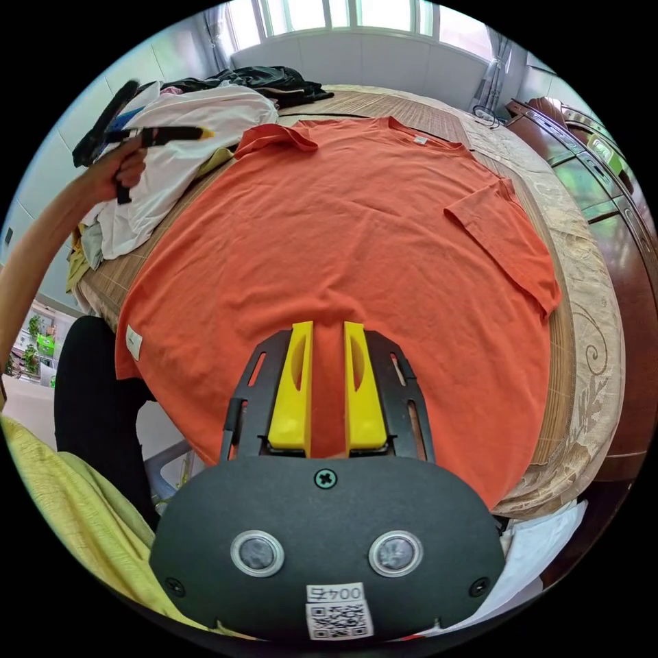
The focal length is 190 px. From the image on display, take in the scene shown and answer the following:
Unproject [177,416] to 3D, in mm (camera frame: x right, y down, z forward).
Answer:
(-188, 100, 175)

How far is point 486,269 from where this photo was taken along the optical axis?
0.208 meters

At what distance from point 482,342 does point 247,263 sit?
0.304m

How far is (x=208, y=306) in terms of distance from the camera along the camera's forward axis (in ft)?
0.672

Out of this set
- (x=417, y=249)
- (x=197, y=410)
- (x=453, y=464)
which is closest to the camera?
(x=453, y=464)

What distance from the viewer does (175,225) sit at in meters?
0.248

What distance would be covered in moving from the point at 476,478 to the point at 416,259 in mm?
273

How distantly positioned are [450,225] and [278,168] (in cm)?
32.3

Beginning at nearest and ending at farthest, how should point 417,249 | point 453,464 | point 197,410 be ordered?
1. point 453,464
2. point 197,410
3. point 417,249

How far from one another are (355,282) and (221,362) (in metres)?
0.172

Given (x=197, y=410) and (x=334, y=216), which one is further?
(x=334, y=216)

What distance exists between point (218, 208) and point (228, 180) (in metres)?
0.084

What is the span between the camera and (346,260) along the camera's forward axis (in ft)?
0.697

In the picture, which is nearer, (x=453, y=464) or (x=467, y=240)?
(x=453, y=464)

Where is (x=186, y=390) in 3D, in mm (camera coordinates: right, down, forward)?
(-176, 67, 185)

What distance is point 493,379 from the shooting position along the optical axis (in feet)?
0.563

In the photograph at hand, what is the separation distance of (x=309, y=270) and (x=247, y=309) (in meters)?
0.084

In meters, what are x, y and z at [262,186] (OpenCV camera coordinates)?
(-0.122, -0.260, 0.263)

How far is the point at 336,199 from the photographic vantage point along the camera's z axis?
243 mm

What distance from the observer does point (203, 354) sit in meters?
0.189

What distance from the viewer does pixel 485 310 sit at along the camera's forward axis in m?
0.193

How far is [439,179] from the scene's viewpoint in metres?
0.258
